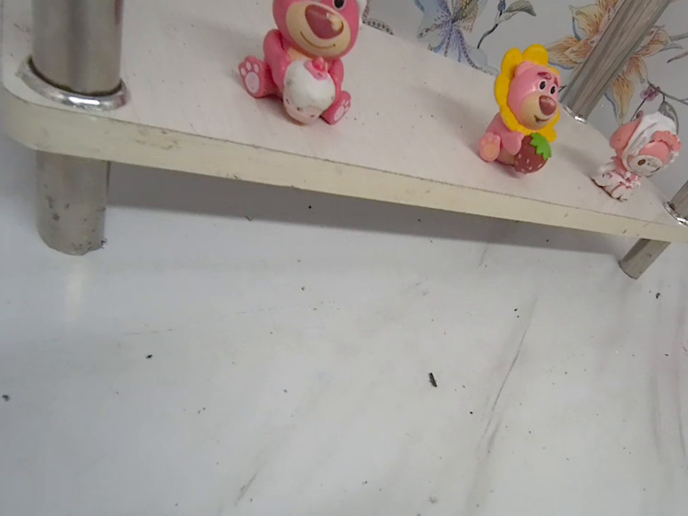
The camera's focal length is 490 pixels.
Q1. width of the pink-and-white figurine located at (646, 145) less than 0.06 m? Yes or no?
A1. yes

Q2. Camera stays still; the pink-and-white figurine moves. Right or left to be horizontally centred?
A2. left

